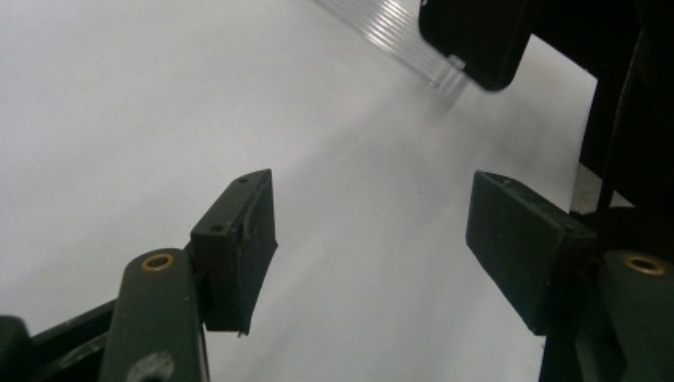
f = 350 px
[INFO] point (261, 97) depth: 9.5 in
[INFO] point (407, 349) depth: 7.1 in
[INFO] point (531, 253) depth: 3.1 in
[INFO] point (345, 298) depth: 7.3 in
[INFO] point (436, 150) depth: 10.7 in
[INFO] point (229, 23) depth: 10.7 in
